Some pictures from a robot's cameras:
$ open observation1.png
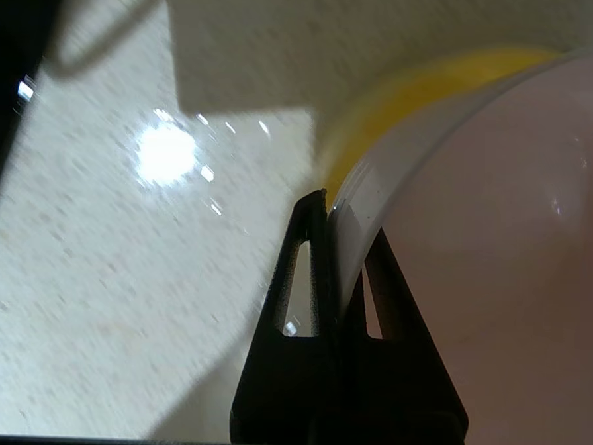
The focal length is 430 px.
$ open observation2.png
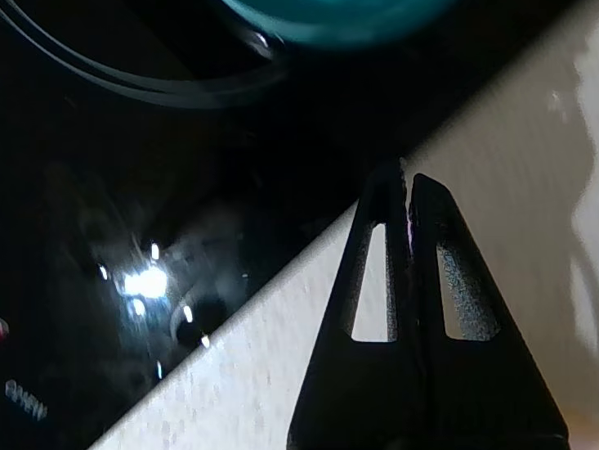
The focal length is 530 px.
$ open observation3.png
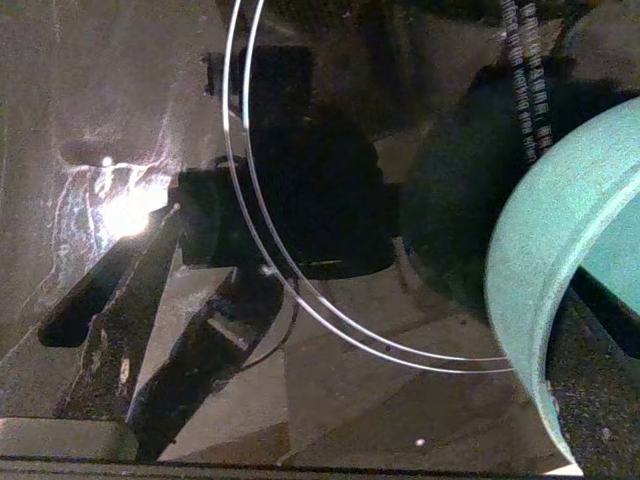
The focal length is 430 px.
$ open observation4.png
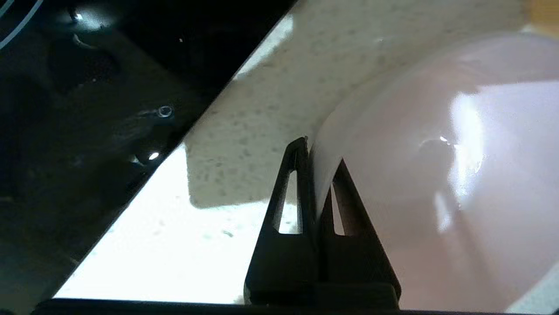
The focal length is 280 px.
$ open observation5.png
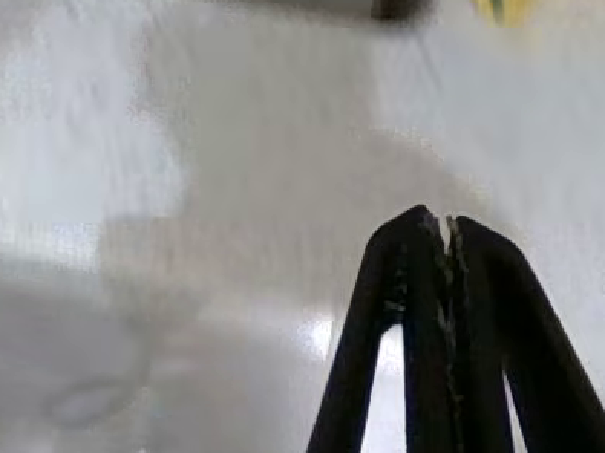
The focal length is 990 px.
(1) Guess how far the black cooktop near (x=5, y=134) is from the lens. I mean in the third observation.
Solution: Roughly 4.5 in from the viewpoint.
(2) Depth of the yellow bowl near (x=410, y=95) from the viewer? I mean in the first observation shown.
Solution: 7.1 in, roughly.
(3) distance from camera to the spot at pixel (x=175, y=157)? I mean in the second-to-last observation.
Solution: The camera is 4.7 in from the spot at pixel (x=175, y=157).
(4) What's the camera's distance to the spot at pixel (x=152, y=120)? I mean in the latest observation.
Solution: Looks like 12.5 in.
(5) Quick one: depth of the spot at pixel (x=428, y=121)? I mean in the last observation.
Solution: Depth: 12.5 in.
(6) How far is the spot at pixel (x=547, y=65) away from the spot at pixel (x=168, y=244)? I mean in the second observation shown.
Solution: Looks like 7.7 in.
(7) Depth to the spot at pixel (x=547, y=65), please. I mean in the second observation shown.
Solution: 9.4 in or so.
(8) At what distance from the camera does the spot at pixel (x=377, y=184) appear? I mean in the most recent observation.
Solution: About 12.1 in from the camera.
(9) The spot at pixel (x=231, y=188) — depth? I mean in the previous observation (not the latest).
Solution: 5.1 in from the camera.
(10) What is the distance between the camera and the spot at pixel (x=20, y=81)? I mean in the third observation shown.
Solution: Maybe 4.4 in.
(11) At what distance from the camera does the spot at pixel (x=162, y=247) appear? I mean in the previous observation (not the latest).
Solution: I'd estimate 5.2 in.
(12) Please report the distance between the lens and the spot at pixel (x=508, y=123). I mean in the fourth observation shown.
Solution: 5.4 in from the camera.
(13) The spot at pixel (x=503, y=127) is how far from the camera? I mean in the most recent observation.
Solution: I'd estimate 12.5 in.
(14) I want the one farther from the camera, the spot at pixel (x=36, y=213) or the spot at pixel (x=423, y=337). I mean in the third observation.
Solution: The spot at pixel (x=423, y=337), it's more distant.
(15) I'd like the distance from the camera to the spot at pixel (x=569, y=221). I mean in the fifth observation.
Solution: Roughly 12.0 in.
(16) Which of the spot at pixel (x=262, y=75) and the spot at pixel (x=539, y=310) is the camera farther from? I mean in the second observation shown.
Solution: The spot at pixel (x=539, y=310) is the more distant one.
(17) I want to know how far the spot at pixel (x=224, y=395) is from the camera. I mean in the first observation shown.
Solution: It's roughly 10.1 in from the lens.
